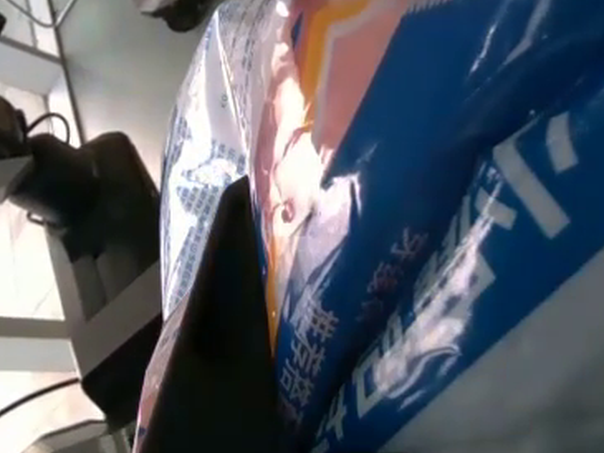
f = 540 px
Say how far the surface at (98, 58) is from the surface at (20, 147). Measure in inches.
88 in
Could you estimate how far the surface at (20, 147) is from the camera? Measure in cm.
50 cm
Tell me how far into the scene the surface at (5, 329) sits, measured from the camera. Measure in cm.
166 cm
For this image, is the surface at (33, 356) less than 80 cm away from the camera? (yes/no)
no
